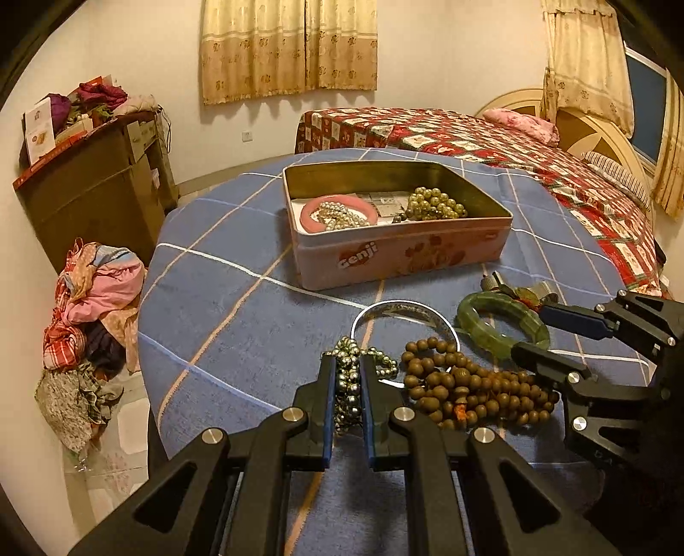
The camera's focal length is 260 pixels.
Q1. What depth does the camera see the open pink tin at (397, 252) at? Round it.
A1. That's 19 cm.

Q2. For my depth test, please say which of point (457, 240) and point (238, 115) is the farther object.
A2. Point (238, 115) is farther.

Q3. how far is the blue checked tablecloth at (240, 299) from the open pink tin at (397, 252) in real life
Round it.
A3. Roughly 12 cm.

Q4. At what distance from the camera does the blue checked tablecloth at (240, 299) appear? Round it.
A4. Somewhere near 18 cm.

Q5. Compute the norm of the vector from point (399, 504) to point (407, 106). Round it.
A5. Roughly 302 cm.

